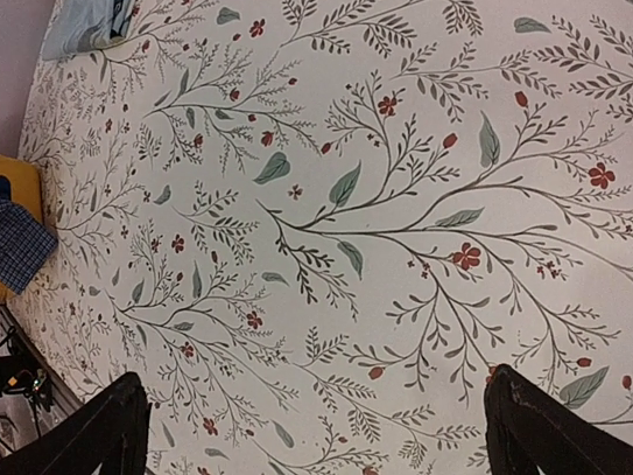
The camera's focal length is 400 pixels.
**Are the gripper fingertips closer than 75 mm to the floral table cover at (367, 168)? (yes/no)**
No.

